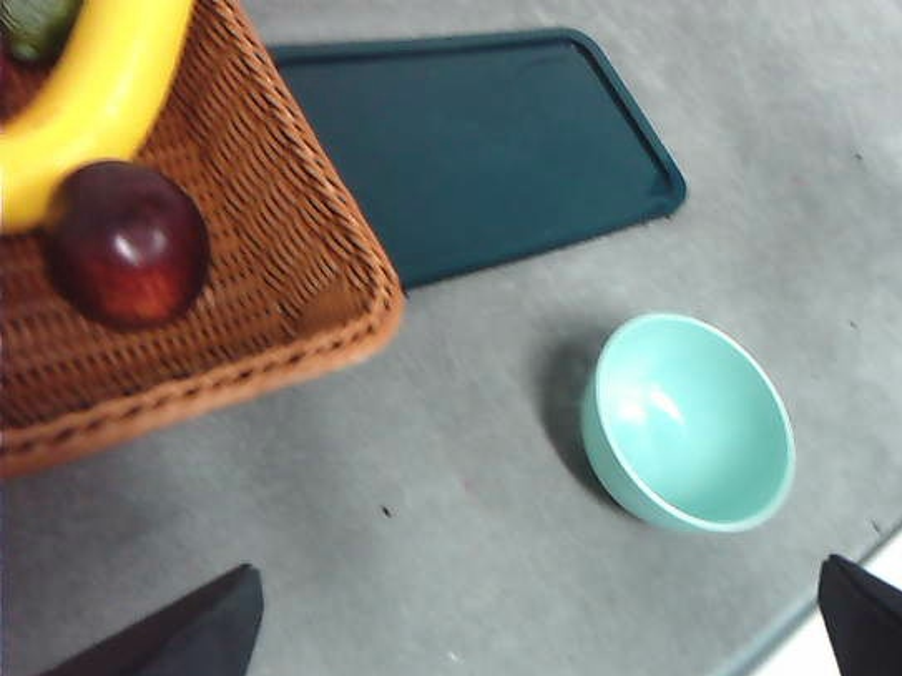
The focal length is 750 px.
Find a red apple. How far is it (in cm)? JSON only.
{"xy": [127, 244], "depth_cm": 28.5}
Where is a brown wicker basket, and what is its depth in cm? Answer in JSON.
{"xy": [301, 299], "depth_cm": 35.8}
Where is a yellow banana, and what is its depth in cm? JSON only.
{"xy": [93, 112], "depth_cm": 31.5}
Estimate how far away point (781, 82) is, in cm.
67.2
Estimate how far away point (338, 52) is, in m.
0.452
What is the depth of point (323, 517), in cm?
33.9
